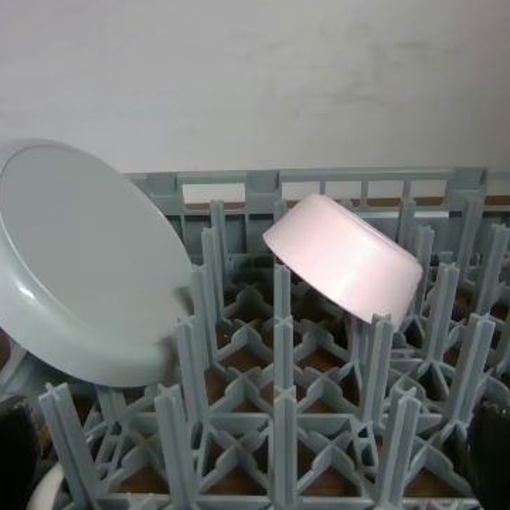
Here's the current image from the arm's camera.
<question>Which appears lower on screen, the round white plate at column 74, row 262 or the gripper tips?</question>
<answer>the gripper tips</answer>
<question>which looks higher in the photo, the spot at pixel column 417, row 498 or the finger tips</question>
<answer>the finger tips</answer>
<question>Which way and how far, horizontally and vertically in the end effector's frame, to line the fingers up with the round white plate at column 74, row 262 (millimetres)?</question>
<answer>104 mm to the left and 42 mm down</answer>
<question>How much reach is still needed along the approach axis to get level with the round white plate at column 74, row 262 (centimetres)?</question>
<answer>16.4 cm</answer>
